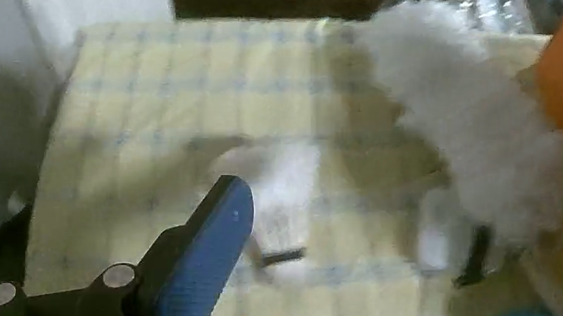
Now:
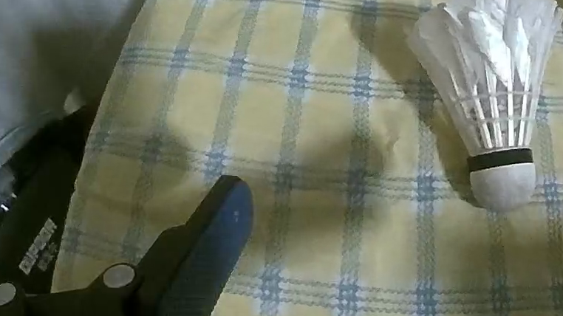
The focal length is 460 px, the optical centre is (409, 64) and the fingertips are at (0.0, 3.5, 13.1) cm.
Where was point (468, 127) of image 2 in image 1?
[253, 237]
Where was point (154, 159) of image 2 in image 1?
[66, 273]
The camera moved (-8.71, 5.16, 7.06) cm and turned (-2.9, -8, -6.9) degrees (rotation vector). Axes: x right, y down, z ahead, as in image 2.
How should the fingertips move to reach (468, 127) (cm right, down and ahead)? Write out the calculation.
In image 1: (253, 237)
Lens distortion: too large to triangulate
Estimated depth: about 17.8 cm
Right of the camera = (x - centre x) * depth / focal length = (468 - 409) * 17.8 / 460 = 2.3 cm
Down from the camera = (y - centre y) * depth / focal length = (127 - 64) * 17.8 / 460 = 2.4 cm
Offset = (right, down, depth) - fingertips = (2.3, 2.4, 17.8) - (0.0, 3.5, 13.1) = (2.3, -1.1, 4.7) cm
Between the fingers? no
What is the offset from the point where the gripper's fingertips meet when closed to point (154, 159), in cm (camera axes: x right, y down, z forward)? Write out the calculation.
In image 1: (66, 273)
Lens distortion: too large to triangulate
Estimated depth: about 16.7 cm
Right of the camera: about -10.6 cm
Down from the camera: about 4.0 cm
Offset = (right, down, depth) - fingertips = (-10.6, 4.0, 16.7) - (0.0, 3.5, 13.1) = (-10.6, 0.5, 3.6) cm
Between the fingers? no
